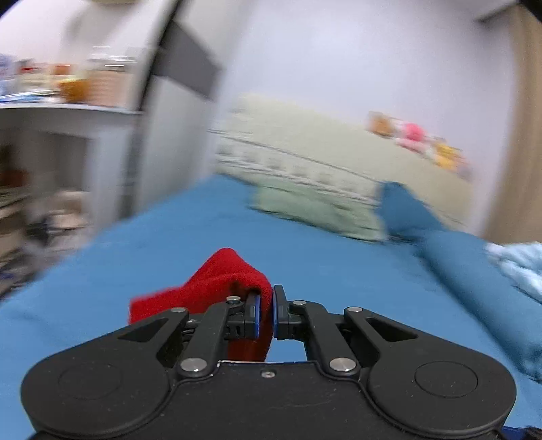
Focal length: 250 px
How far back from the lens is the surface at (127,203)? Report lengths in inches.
37.1 in
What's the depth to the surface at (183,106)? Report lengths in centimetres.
111.6 cm
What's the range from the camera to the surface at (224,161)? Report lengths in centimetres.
147.5 cm
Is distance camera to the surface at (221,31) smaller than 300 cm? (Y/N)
Y
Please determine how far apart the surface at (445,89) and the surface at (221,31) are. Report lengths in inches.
62.5 in
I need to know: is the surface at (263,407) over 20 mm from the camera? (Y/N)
Y
